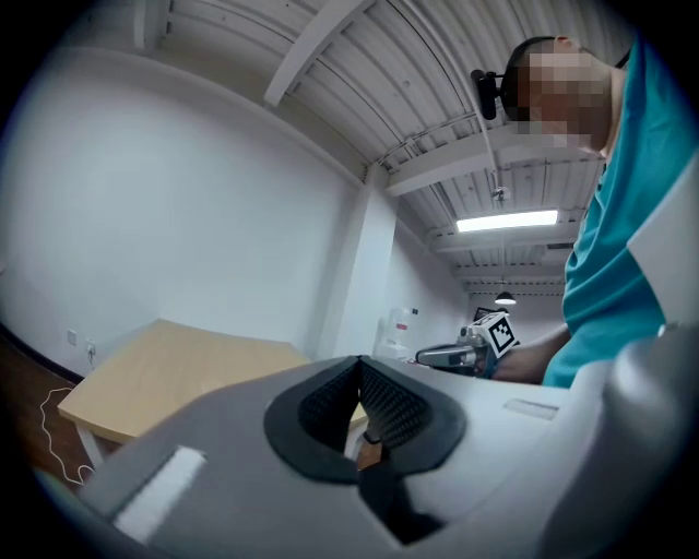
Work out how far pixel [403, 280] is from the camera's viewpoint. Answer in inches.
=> It's about 99.4 inches away.
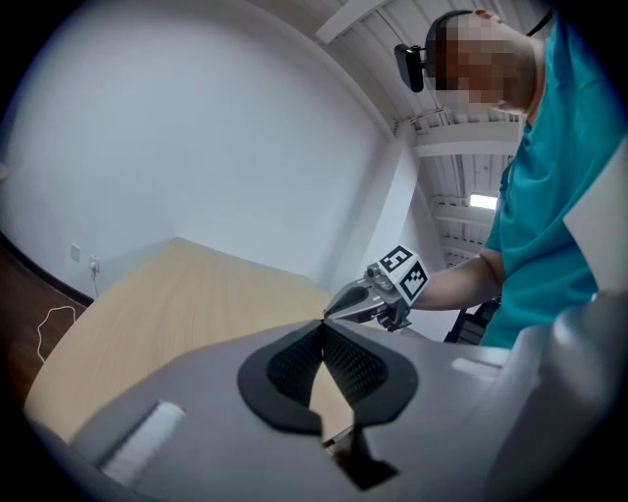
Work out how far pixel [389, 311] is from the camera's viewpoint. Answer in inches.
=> It's about 9.2 inches away.
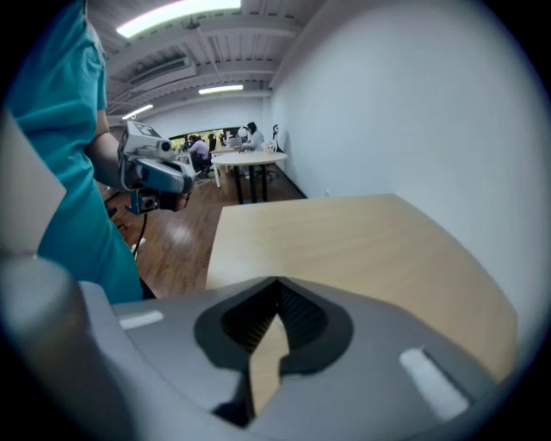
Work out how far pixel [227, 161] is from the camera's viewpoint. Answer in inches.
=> It's about 52.0 inches away.
